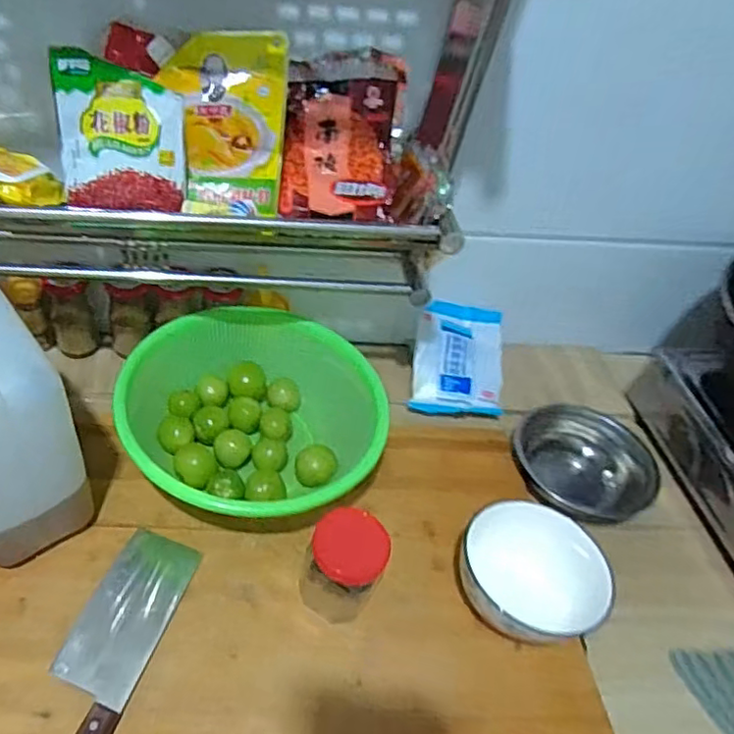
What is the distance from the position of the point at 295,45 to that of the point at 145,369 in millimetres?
376

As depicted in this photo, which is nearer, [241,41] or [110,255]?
[241,41]

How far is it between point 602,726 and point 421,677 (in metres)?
0.163

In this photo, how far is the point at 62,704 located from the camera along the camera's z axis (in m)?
0.470

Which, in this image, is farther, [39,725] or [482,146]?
[482,146]

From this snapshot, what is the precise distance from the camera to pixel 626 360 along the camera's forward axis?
0.996m

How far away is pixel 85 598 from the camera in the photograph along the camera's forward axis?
1.756 feet

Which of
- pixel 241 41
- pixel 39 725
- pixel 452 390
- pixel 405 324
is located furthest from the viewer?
pixel 405 324

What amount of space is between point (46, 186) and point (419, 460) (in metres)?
0.521

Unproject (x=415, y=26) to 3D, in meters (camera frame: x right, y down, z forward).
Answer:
(0.037, -0.323, 0.626)

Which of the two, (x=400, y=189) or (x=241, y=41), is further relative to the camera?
(x=400, y=189)

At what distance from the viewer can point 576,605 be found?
1.896 ft

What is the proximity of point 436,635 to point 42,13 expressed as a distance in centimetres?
70.2

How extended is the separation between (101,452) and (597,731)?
22.02 inches

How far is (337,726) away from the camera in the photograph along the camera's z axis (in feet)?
1.715

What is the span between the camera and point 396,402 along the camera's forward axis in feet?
2.755

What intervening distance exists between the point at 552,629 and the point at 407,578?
0.141 metres

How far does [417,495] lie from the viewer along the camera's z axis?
72.0 centimetres

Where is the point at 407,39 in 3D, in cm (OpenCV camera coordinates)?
(3.0, -31.7, 63.7)

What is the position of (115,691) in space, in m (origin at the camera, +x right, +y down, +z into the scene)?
(-0.221, 0.286, 0.479)

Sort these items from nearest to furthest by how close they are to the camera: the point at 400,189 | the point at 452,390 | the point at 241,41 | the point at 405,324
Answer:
the point at 241,41
the point at 400,189
the point at 452,390
the point at 405,324

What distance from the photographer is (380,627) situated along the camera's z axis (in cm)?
59.6

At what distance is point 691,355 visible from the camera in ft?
2.813
